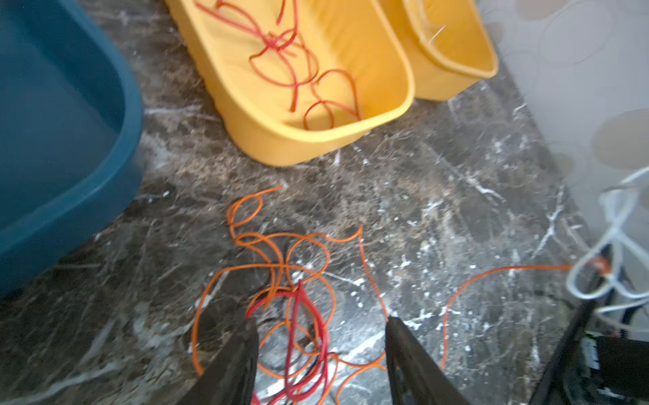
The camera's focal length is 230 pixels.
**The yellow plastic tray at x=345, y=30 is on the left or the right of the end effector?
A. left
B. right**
B. right

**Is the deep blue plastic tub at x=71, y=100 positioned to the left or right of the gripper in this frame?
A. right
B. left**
B. left

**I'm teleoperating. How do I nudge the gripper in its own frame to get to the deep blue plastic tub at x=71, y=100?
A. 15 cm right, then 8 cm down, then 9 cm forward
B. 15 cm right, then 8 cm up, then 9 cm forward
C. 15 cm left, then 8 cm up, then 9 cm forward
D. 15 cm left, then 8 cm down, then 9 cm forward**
C. 15 cm left, then 8 cm up, then 9 cm forward

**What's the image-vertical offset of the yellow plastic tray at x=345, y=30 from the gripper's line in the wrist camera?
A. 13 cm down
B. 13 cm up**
B. 13 cm up

